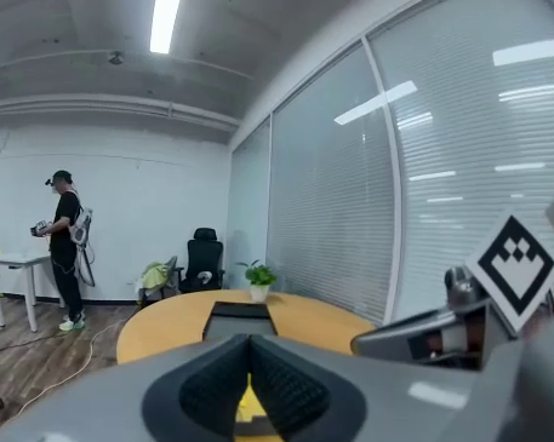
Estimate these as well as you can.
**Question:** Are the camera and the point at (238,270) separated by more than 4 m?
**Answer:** No.

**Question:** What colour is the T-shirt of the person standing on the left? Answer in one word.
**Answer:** Black

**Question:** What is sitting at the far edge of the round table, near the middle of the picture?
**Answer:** It is a leafy green plant in a white pot.

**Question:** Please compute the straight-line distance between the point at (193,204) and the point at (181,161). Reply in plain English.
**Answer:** Best guess: 0.68 m.

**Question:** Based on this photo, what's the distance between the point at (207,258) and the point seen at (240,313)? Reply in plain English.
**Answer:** approx 2.03 m

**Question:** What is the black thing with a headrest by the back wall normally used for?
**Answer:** Sitting on

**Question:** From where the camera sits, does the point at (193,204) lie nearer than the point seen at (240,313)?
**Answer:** No.

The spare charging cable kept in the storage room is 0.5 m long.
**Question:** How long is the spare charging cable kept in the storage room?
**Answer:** The spare charging cable is 0.5 m long.

